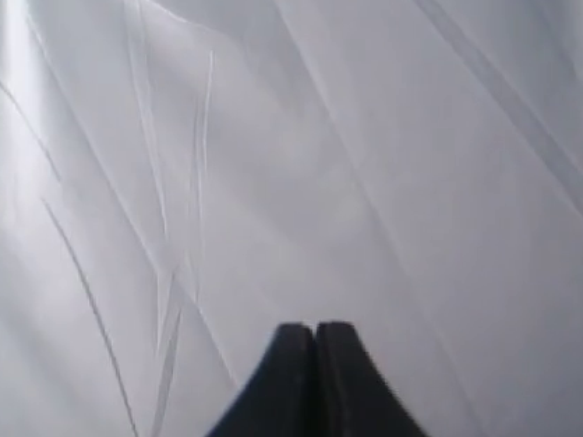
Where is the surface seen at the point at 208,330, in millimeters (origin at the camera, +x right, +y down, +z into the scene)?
(-100, 135, 847)

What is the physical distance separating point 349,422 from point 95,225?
0.83 m

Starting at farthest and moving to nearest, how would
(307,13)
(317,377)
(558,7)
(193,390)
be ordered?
1. (193,390)
2. (307,13)
3. (558,7)
4. (317,377)

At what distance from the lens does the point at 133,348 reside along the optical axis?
0.87m

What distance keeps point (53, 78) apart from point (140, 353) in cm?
35.7

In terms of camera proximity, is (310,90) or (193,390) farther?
(193,390)

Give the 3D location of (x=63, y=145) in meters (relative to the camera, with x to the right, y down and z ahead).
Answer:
(-0.285, -0.091, 0.871)

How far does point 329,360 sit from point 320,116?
70.3cm

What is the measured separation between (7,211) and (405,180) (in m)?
0.51

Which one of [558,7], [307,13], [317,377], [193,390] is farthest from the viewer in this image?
[193,390]

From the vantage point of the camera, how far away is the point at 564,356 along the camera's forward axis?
75.6 centimetres

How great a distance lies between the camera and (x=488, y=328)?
0.77m

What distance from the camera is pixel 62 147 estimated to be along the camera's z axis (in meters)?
0.87

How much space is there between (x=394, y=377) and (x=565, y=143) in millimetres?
327

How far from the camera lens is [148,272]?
2.818ft

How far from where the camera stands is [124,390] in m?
0.88

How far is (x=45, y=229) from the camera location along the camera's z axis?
890 millimetres

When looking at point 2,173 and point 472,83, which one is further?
point 2,173

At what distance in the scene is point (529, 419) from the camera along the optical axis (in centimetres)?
77.0

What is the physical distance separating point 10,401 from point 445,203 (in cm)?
61.2

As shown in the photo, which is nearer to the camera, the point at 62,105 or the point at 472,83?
the point at 472,83

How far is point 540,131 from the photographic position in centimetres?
74.0

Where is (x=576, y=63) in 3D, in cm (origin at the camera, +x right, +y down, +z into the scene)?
(30.5, -16.6, 72.2)
